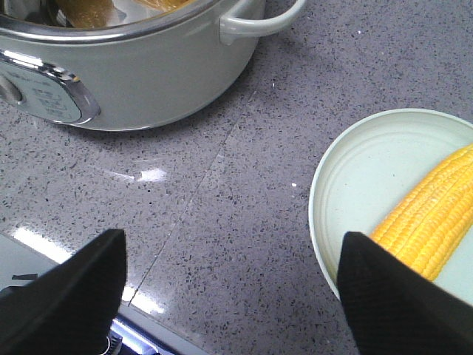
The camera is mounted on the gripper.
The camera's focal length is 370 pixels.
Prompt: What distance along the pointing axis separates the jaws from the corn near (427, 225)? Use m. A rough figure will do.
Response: 0.14 m.

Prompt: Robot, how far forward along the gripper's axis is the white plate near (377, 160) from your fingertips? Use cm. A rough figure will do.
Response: 20 cm.

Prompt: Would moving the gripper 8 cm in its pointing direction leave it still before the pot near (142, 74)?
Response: Yes.

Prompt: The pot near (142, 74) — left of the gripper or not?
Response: Yes.

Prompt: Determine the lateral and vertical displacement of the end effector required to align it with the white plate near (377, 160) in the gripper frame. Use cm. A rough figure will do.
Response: 13 cm to the right, 4 cm down.

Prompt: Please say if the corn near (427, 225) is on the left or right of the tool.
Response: Right.

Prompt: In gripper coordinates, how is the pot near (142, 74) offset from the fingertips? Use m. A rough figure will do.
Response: 0.06 m to the left, 0.04 m up, 0.13 m forward.

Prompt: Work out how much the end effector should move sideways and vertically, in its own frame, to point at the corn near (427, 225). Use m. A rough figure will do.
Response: 0.14 m to the right, 0.07 m down.

